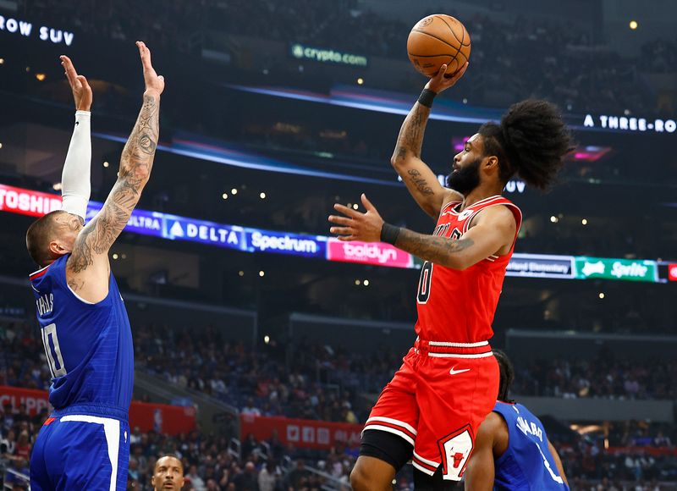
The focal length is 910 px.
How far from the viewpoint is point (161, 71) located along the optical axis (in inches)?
1310

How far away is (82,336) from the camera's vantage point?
14.1ft

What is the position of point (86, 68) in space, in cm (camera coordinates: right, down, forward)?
(-870, -612, 3153)

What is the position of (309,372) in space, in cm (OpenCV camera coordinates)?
(-103, 448, 3212)

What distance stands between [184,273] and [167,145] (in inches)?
240

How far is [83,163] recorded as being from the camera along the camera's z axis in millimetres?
4918

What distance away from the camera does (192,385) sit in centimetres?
2681

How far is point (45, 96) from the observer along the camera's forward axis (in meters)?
32.5

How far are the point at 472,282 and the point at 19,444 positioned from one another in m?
13.7

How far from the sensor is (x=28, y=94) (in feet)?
104

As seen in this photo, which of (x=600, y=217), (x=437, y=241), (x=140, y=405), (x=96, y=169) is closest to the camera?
(x=437, y=241)

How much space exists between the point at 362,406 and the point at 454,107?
1506cm

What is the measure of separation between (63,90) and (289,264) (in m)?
11.4

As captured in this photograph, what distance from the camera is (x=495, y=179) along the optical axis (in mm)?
4926

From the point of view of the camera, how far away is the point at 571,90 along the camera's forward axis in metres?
43.1

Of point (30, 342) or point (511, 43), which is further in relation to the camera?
point (511, 43)

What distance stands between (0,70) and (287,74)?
11.6 metres

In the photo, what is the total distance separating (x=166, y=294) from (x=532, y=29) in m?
23.9

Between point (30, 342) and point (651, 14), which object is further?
point (651, 14)

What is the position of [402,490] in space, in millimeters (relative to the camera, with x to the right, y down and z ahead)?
(1438, 5515, 20547)

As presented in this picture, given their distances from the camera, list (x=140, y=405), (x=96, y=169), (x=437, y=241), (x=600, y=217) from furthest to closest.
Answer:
(x=600, y=217) > (x=96, y=169) > (x=140, y=405) > (x=437, y=241)

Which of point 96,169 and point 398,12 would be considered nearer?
point 96,169

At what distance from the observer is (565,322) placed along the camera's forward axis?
40219 millimetres
